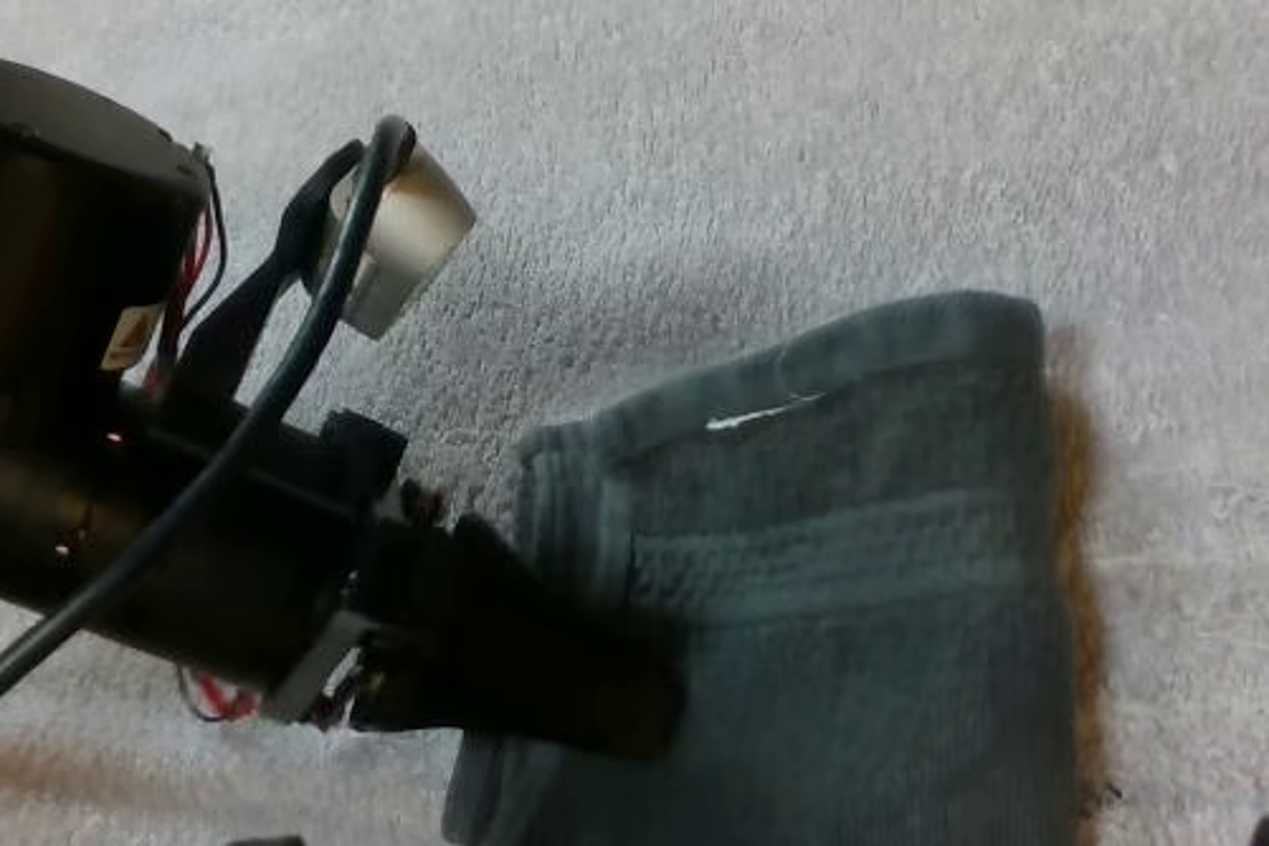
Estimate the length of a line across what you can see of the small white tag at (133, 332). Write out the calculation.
True size ≈ 1.3 cm
Endpoints: (118, 369), (143, 308)
Size in pixels = sqrt((143 - 118)^2 + (369 - 308)^2) = 66 px
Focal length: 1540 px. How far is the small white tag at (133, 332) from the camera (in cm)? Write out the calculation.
Depth = focal length * true size / size in pixels = 1540 * 1.3 / 66 = 30.3 cm
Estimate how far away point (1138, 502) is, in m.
0.360
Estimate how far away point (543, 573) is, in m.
0.416
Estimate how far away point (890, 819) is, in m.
0.355
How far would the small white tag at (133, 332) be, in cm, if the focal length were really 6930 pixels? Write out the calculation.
Depth = focal length * true size / size in pixels = 6930 * 1.3 / 66 = 136.5 cm
